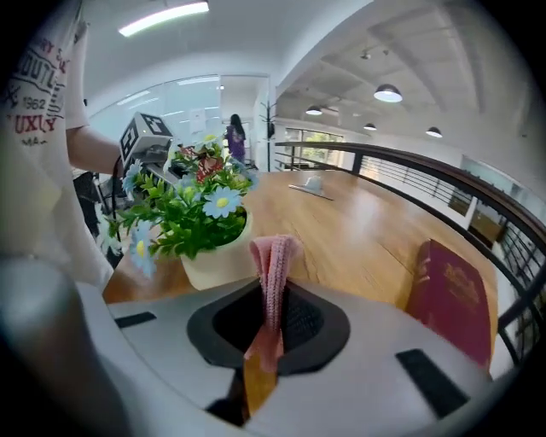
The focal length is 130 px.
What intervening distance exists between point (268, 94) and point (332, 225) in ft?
9.414

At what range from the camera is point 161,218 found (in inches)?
4.11

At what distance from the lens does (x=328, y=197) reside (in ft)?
1.361

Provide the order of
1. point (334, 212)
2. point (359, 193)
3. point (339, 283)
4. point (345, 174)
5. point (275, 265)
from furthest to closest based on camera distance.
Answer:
point (345, 174)
point (359, 193)
point (334, 212)
point (339, 283)
point (275, 265)

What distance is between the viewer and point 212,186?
0.115m

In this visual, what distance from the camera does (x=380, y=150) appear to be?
61.5 centimetres

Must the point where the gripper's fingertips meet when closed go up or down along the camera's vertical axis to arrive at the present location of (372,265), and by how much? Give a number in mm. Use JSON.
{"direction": "down", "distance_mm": 33}

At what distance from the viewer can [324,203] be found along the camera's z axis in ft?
1.242

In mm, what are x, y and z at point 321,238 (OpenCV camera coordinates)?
(93, 46, 243)

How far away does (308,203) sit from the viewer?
1.238 feet

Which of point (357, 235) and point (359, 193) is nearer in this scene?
point (357, 235)

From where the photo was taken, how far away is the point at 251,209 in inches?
13.41

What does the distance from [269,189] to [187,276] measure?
378mm

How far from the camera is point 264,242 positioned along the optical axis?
0.096m

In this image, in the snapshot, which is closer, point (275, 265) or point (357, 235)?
point (275, 265)

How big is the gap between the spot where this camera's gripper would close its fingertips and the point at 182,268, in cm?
16.6

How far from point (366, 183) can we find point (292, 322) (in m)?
0.765

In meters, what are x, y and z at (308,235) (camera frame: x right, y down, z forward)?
(0.069, 0.040, 0.252)

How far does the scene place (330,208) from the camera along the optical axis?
0.350 meters

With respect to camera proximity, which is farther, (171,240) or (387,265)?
(387,265)

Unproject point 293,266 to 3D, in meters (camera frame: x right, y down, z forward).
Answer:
(0.029, 0.079, 0.189)

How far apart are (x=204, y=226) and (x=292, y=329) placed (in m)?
0.113

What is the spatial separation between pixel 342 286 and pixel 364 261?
71 mm

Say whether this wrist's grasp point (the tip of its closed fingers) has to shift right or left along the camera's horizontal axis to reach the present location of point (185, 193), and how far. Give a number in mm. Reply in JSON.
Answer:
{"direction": "left", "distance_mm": 77}

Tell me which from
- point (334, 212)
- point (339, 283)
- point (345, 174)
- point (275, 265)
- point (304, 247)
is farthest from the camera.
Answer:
point (345, 174)

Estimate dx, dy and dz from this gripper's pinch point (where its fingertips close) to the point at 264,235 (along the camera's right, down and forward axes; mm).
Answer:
(-12, -14, 143)
